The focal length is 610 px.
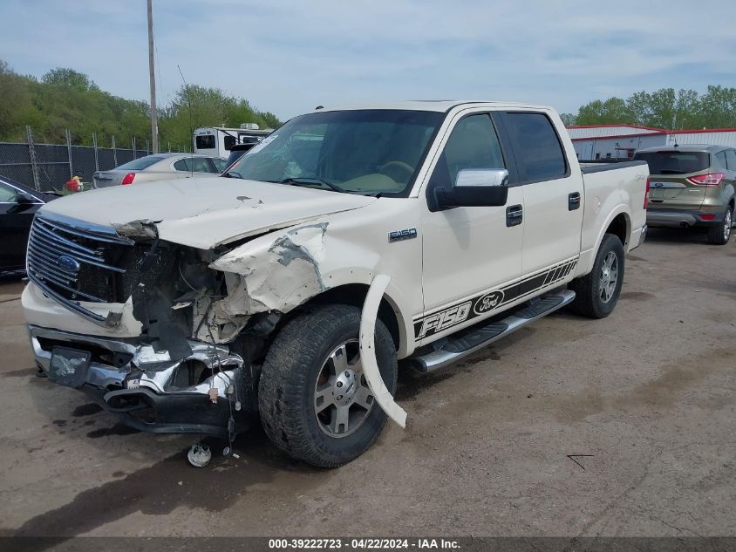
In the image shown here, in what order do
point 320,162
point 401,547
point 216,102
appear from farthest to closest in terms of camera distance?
point 216,102
point 320,162
point 401,547

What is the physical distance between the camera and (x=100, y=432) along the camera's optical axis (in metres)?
3.86

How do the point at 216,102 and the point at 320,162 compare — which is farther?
the point at 216,102

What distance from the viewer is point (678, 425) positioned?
13.2 ft

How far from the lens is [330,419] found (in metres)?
3.43

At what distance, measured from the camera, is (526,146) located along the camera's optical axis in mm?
4894

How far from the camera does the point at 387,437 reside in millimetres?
3826

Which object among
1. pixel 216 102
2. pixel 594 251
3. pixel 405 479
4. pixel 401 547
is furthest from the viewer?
pixel 216 102

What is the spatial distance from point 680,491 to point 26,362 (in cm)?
486

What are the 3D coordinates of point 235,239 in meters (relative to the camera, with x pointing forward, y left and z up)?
(2.85, 0.62, 0.17)

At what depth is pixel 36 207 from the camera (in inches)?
307

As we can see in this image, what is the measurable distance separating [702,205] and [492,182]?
913 centimetres

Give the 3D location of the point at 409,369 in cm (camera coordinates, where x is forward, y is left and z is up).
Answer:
(493, -33, -75)

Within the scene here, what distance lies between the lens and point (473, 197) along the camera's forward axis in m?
3.66

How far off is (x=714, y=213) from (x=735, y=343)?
623cm

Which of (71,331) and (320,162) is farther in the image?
(320,162)

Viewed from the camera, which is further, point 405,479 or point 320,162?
point 320,162

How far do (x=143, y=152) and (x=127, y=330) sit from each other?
2785 centimetres

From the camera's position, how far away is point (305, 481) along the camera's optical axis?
10.8 feet

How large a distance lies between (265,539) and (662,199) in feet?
34.9

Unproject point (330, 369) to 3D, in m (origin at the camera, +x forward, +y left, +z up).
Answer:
(3.31, 0.21, -0.51)

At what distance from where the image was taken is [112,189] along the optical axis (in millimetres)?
3884

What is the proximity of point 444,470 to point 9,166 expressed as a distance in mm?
18263
